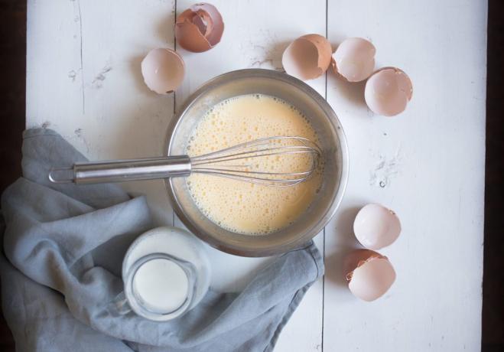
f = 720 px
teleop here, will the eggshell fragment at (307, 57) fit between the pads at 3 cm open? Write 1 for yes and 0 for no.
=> 0
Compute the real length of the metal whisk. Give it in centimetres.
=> 25.1 cm
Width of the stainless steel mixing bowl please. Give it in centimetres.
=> 16.8 cm
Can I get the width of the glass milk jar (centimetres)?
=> 8.4 cm
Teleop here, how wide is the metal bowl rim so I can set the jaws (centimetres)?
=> 16.7 cm
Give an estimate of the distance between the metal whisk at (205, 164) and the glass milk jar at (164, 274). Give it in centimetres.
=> 10.6 cm
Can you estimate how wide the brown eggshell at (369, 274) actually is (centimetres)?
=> 4.7 cm
